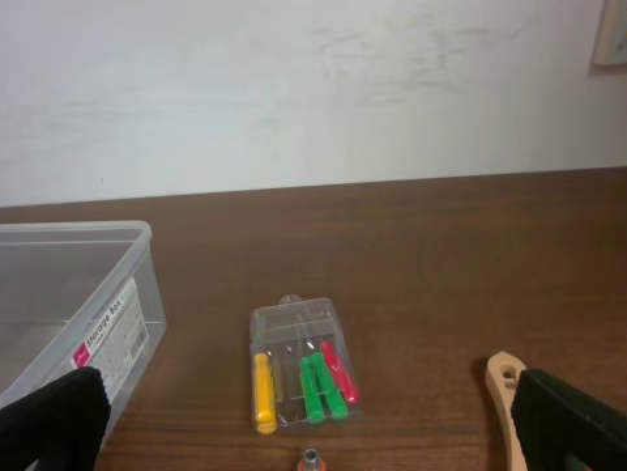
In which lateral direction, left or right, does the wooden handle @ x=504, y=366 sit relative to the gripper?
right
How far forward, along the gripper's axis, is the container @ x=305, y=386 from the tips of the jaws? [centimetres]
15.4cm
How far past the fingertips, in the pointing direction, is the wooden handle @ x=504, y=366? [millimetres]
154mm
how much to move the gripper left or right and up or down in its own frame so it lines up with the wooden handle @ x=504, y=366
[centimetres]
right: 13.4cm, down: 13.2cm
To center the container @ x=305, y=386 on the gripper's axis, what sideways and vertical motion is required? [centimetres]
left: 0.3cm, down: 14.9cm
